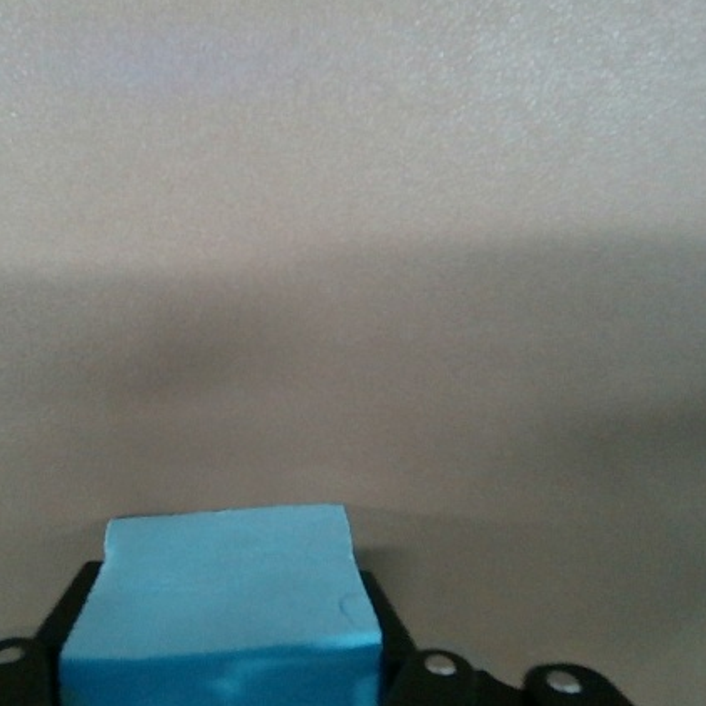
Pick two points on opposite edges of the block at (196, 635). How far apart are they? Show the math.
Actual size ~ 5.8 cm
Edges: (69, 635), (380, 635)
Size in pixels = 380 - 69 = 311 px
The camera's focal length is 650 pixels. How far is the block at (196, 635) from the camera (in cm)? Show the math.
Depth = focal length * actual size / size in pixels = 650 * 5.8 / 311 = 12.1 cm
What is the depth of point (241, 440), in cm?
16.2
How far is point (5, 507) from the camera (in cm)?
16.6
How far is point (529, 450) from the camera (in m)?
0.163
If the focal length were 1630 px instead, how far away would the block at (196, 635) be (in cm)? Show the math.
Depth = focal length * actual size / size in pixels = 1630 * 5.8 / 311 = 30.4 cm
